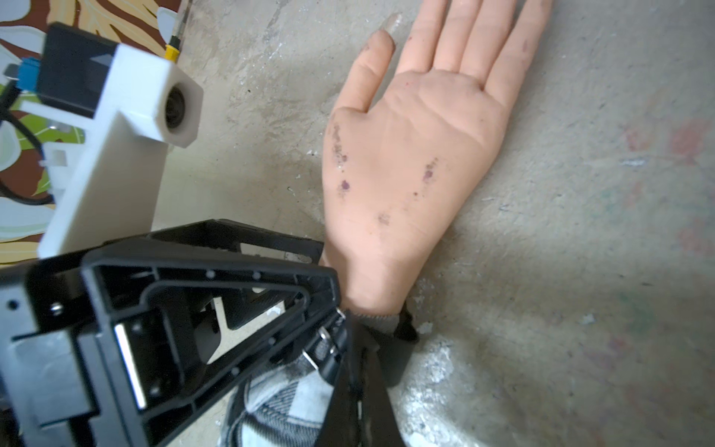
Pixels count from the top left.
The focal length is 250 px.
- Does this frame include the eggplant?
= No
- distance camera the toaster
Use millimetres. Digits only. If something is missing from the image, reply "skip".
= skip
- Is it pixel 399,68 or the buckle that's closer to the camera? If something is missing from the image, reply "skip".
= buckle
